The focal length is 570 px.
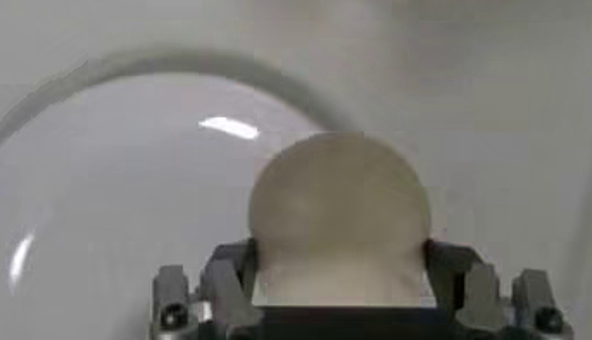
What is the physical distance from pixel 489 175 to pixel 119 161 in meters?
0.299

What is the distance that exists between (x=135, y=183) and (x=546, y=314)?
318 millimetres

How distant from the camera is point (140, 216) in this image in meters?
0.415

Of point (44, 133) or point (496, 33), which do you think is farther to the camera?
point (496, 33)

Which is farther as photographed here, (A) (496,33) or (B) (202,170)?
(A) (496,33)

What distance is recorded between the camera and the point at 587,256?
50.5 centimetres

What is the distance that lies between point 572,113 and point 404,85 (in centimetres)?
16.3

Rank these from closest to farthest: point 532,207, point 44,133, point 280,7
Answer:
point 44,133 < point 280,7 < point 532,207

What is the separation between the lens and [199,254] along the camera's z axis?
0.426 m

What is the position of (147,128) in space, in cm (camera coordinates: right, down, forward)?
(-10.6, -3.0, 40.6)

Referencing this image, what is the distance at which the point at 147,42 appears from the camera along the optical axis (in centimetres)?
41.4

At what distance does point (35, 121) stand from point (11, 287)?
11.5cm

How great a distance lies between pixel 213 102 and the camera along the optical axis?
0.408 m

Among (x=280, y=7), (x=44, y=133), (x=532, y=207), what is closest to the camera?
(x=44, y=133)

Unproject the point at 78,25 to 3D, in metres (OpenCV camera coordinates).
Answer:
(-0.156, -0.105, 0.403)

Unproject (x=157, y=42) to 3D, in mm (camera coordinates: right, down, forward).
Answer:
(-102, -95, 415)

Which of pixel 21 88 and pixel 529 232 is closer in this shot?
pixel 21 88

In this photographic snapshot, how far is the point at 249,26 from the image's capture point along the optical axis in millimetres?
429

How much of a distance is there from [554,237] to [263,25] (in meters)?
0.314

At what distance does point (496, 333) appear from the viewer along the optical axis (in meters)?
0.149

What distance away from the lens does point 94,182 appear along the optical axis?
405 millimetres

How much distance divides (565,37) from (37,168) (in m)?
0.444

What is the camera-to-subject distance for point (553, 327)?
0.495 feet
